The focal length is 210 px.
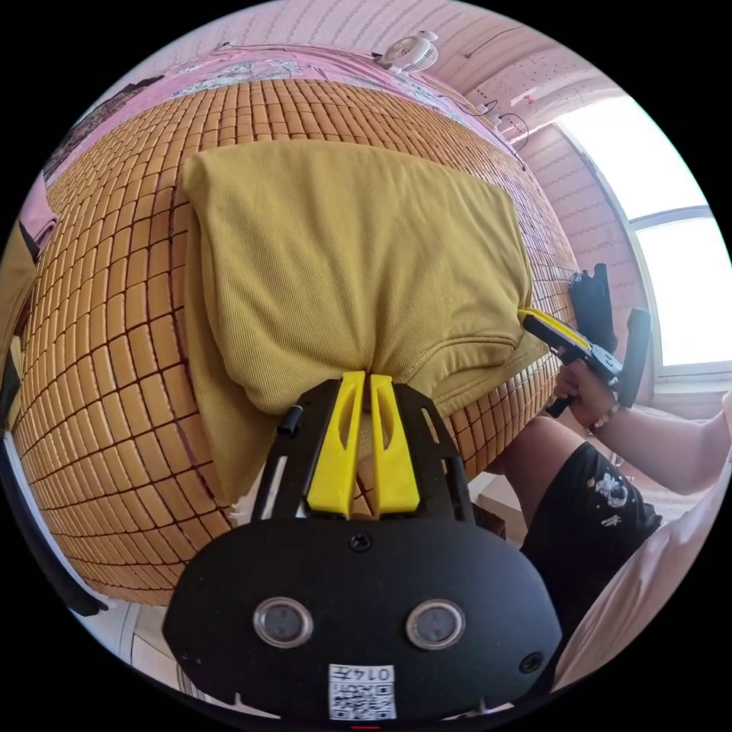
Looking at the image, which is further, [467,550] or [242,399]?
[242,399]

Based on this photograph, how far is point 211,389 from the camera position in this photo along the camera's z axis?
0.121m

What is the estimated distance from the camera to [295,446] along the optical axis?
0.251ft

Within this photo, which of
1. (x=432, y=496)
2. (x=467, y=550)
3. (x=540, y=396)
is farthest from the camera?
(x=540, y=396)

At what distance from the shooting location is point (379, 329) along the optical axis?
16.3cm

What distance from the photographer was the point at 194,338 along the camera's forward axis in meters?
0.116

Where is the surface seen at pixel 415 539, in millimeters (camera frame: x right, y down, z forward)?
(12, 43, 46)

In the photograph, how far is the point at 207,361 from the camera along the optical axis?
0.393 feet

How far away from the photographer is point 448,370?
19.5cm

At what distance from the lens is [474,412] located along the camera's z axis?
0.223 m

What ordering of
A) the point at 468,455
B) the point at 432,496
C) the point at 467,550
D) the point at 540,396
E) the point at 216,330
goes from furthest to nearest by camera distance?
1. the point at 540,396
2. the point at 468,455
3. the point at 216,330
4. the point at 432,496
5. the point at 467,550

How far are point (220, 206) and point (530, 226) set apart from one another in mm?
648

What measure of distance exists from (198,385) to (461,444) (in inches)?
9.67

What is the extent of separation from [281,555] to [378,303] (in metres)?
0.161

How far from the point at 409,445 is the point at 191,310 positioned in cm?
16.0

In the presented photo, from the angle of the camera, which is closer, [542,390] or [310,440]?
[310,440]

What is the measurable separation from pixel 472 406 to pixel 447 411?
47mm

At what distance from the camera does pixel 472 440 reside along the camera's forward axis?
0.221m

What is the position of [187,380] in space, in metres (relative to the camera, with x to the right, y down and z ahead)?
(-0.132, 0.005, 0.123)

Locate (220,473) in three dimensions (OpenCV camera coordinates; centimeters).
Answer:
(-10.8, 7.3, 12.4)

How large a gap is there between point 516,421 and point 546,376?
150 millimetres

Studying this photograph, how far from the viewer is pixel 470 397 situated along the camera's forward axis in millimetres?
210
